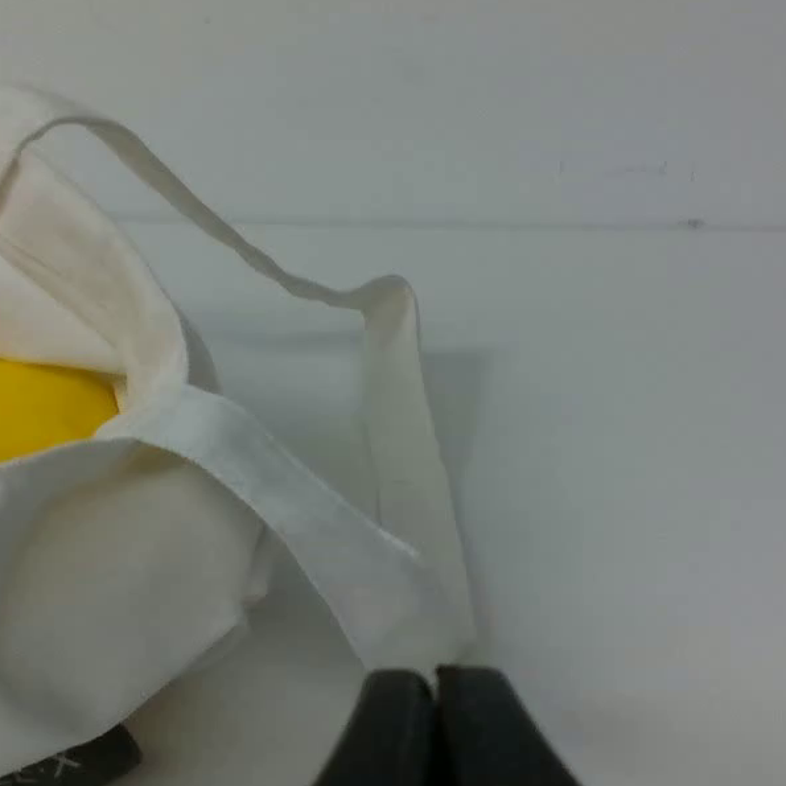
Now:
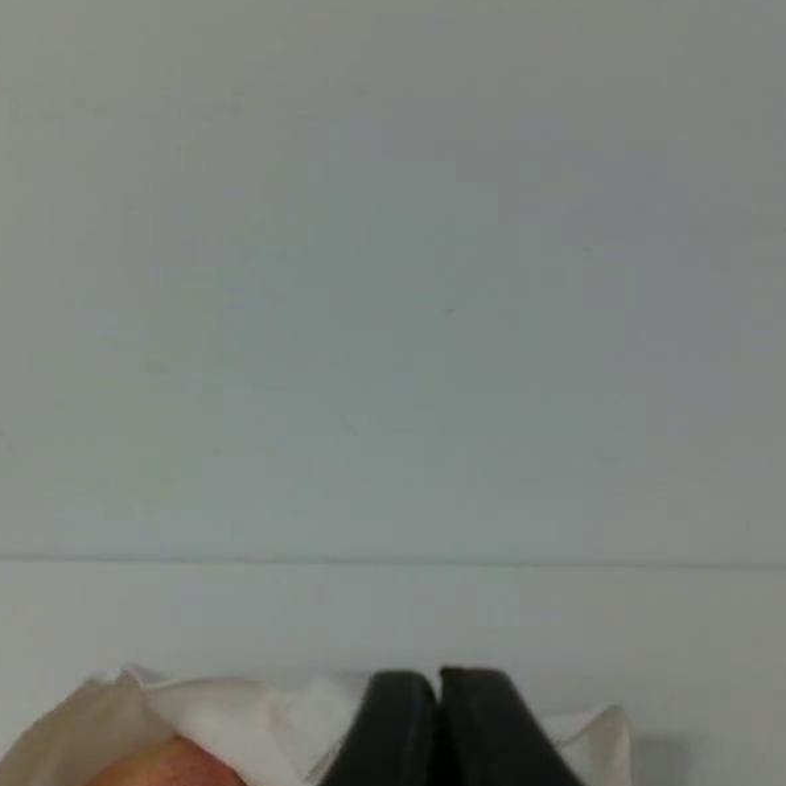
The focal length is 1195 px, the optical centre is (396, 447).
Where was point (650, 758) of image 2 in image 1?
[436, 369]
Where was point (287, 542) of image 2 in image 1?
hidden
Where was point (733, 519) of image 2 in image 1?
[528, 156]
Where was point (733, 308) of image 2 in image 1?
out of view
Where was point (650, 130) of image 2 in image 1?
out of view
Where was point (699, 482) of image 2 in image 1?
[489, 103]
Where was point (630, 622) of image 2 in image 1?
[415, 270]
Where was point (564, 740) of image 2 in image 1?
[336, 350]
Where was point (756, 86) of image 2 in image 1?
out of view
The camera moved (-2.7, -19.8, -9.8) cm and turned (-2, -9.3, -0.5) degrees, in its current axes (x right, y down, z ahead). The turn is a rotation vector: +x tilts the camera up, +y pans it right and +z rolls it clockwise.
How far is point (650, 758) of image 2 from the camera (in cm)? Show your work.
Same point in image 1: (436, 369)
Lens distortion: small
Corrected for the turn = (436, 369) rotated by (2, 9.3, 0.5) degrees = (634, 326)
Shift in y = 326 - 758 = -432 px
Pixels from centre = 326 - 447 = -121 px
Depth = (focal length * move down - pixels from centre * move ahead) / shift = (1195 * (-19.8) - (-121) * (-9.8)) / (-432) = (-23661 - 1185.8) / (-432) = -24846.8 / (-432) = 57.5 cm
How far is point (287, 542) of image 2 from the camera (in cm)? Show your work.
Same point in image 1: hidden, so can't triangulate
Depth by eye: about 69.6 cm
